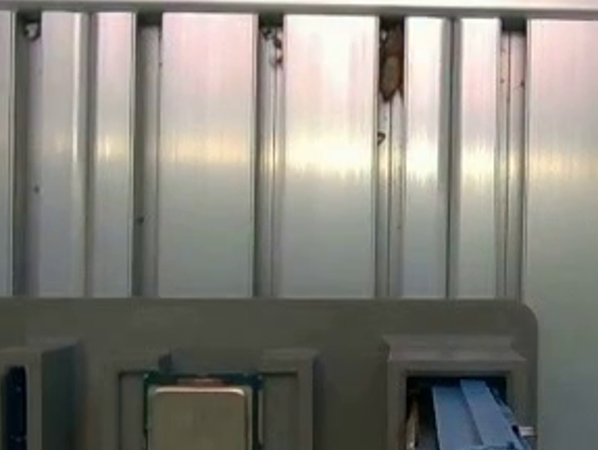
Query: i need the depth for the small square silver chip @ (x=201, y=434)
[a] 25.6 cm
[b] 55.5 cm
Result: [a]
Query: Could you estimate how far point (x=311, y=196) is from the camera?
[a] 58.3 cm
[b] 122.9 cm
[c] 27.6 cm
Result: [c]
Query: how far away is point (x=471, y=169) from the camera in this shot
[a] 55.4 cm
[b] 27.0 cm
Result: [b]
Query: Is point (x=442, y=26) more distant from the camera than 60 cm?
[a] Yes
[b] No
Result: [b]
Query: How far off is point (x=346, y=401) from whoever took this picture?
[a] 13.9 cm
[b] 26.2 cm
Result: [b]
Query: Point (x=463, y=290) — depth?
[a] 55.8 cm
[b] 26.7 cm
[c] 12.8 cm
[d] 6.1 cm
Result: [b]
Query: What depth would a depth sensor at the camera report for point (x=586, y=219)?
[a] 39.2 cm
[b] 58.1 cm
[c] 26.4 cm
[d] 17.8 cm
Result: [c]
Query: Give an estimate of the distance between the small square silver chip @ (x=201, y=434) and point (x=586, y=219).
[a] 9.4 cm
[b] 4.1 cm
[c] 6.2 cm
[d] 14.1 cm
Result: [d]
